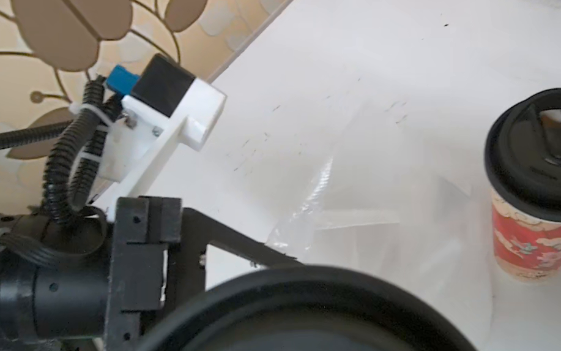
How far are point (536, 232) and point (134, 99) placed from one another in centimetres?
27.5

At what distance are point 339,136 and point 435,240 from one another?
0.183 meters

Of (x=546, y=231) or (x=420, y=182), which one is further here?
(x=420, y=182)

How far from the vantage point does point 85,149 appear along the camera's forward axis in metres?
0.220

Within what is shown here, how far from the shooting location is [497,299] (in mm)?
377

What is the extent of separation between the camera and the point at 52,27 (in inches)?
23.42

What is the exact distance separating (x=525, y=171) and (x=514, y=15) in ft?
1.281

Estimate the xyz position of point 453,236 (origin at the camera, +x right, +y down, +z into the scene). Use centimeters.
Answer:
(18.4, 6.1, 42.4)

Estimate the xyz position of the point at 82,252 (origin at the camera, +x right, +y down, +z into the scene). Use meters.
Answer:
(-0.090, 0.034, 0.194)

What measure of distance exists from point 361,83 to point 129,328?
1.548ft

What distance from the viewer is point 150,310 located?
7.48 inches

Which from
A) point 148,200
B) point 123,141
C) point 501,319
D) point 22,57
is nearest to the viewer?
point 148,200

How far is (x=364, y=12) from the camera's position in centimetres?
65.1

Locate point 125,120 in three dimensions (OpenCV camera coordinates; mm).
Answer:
(-86, -28, 237)

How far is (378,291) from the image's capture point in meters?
0.072

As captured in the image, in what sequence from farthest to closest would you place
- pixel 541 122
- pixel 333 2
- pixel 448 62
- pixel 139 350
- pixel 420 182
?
pixel 333 2 → pixel 448 62 → pixel 420 182 → pixel 541 122 → pixel 139 350

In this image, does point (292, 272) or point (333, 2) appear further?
point (333, 2)

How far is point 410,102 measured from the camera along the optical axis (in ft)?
1.742

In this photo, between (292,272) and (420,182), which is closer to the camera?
(292,272)

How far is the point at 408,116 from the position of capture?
522mm

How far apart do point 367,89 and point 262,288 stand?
0.526m

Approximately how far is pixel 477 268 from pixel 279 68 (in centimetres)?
40.5

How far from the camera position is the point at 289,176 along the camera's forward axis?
54.1 cm
